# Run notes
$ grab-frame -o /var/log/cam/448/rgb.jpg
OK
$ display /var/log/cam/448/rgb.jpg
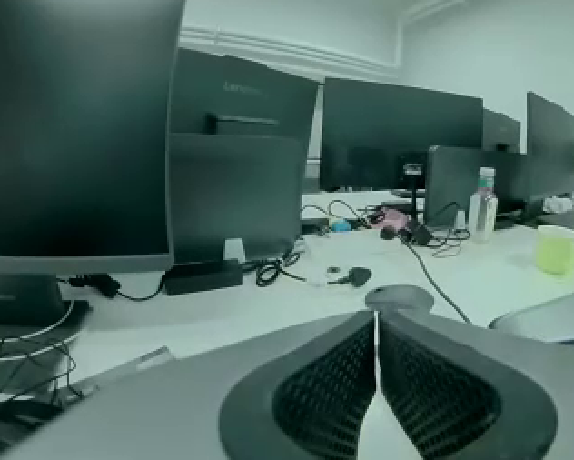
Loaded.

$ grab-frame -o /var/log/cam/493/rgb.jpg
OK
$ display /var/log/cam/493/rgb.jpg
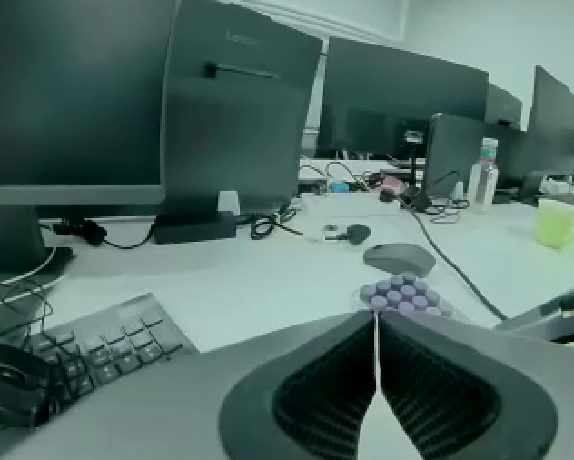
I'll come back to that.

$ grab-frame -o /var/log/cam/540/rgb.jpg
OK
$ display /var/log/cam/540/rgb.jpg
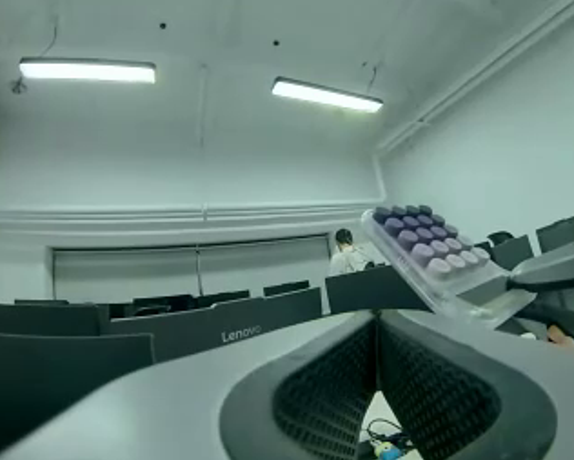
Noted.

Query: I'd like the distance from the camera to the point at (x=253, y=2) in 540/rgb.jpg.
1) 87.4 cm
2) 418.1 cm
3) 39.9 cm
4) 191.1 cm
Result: 4
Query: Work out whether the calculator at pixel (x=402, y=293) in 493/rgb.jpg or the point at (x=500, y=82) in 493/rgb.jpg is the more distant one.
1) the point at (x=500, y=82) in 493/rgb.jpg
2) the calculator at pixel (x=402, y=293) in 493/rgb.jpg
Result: 1
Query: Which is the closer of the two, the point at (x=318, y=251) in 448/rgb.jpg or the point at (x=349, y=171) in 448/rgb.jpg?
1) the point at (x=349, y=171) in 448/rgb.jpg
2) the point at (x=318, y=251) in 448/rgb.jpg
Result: 2
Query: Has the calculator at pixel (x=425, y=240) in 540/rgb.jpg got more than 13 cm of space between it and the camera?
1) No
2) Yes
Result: 2
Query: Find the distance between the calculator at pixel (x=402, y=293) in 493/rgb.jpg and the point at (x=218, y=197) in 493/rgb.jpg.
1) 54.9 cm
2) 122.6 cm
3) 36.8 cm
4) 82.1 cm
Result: 3
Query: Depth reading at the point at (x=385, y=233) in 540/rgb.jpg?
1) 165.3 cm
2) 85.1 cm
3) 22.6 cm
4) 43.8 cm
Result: 3
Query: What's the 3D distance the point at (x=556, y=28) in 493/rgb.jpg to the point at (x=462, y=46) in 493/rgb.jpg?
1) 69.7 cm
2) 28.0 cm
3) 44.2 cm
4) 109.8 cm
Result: 4
